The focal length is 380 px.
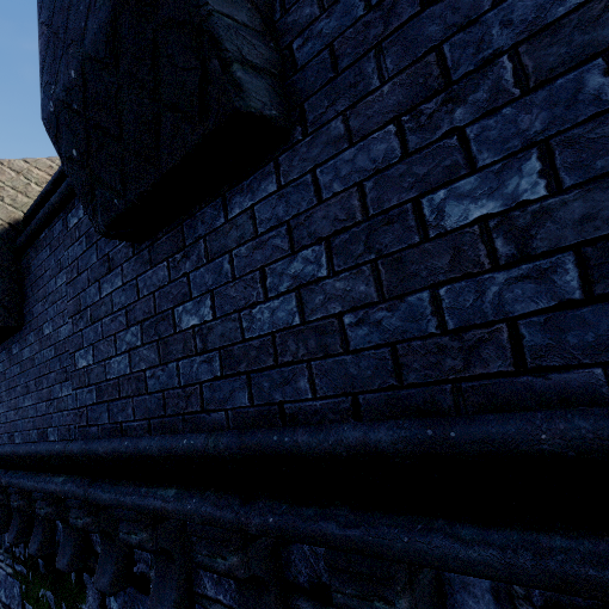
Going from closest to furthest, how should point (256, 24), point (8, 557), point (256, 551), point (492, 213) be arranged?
point (492, 213) → point (256, 24) → point (256, 551) → point (8, 557)

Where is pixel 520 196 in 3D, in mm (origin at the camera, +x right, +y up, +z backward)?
(600, 299, -1057)

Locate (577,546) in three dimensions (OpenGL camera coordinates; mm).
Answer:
(736, -652, -1008)

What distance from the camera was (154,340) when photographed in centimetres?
233

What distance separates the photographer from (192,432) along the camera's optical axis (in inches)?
80.0

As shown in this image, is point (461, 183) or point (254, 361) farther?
point (254, 361)

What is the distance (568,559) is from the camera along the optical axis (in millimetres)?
1005

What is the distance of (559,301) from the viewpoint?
3.23ft

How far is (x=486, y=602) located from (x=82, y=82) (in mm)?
2941

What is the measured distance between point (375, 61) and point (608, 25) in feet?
2.26

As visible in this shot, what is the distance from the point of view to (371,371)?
1340mm

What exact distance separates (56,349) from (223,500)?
2380mm

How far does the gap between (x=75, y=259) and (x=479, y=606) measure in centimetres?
349

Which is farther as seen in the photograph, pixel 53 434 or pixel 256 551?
pixel 53 434

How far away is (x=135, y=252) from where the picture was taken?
2527mm

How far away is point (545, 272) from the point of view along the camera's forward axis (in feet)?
3.31

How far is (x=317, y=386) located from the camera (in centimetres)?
150

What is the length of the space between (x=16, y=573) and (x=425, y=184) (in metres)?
7.81

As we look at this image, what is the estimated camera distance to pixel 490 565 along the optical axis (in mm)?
1125

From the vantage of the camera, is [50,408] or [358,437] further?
[50,408]

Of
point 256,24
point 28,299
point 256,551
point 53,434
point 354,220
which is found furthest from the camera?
point 28,299

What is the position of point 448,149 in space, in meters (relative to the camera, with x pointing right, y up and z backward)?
(0.45, 0.48, -1.19)

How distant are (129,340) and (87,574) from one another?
3226 mm
